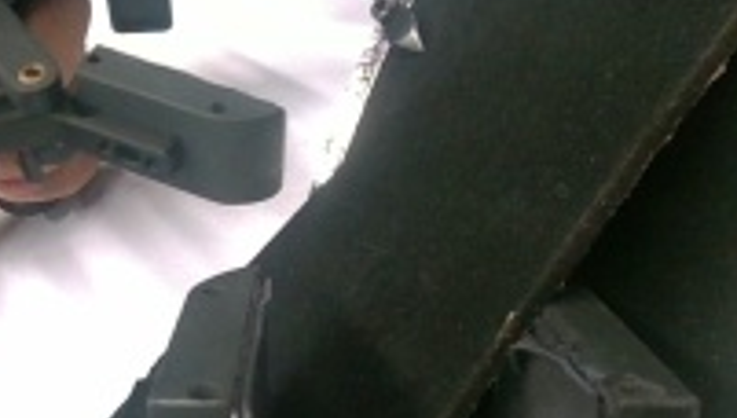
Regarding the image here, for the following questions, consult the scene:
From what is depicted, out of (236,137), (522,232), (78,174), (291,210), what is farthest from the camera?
(78,174)

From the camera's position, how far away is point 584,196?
86mm

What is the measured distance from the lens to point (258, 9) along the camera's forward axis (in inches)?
11.42

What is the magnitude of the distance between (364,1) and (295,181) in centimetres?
7.3

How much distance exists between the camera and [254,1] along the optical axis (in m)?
0.295

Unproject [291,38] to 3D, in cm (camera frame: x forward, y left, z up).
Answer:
(26.7, 2.6, 5.5)

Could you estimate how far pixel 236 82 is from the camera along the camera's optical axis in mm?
265

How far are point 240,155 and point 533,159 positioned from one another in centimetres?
7.5

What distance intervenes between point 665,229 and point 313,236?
48 mm

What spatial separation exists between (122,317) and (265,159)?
0.272 ft

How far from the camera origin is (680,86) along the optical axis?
0.287ft

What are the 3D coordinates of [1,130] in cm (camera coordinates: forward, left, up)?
(15.8, 7.4, 1.6)

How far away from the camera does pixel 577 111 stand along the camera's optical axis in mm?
95

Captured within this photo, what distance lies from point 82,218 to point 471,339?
0.203m

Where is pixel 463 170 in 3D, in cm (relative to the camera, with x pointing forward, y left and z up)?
(10.1, -1.2, 0.5)

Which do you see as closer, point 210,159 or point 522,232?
point 522,232

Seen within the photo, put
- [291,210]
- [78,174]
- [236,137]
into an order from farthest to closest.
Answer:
[78,174], [291,210], [236,137]

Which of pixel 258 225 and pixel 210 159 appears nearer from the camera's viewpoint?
pixel 210 159

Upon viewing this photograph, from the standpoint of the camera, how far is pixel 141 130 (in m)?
0.157

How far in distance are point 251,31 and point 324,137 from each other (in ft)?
0.256

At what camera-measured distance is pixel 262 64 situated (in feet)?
0.870

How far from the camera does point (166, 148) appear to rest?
0.155m
